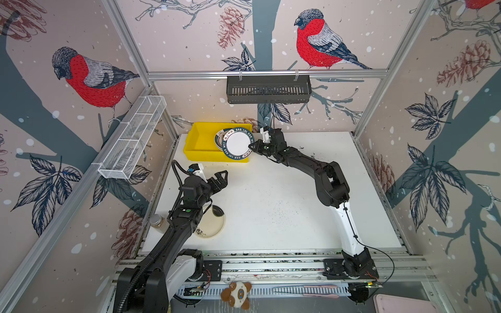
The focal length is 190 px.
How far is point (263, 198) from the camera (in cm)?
95.4
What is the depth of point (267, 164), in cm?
93.0
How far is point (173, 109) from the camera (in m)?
1.142
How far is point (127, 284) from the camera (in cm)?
39.8
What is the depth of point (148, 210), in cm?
96.9
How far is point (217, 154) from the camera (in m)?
1.069
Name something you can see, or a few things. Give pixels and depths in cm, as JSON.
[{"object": "black hanging basket", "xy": [240, 89], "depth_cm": 97.2}, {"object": "white wire mesh basket", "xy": [120, 161], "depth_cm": 71.7}]
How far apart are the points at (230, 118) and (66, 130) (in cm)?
76.4
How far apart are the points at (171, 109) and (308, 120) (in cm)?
85.7
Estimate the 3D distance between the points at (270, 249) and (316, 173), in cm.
40.9
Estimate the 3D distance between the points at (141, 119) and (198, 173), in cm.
40.1
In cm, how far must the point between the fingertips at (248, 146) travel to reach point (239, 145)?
5.5
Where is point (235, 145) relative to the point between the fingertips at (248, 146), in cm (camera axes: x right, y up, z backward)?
-7.2, 0.5, -2.4
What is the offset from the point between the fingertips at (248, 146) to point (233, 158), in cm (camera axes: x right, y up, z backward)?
-7.8, -6.6, 0.8
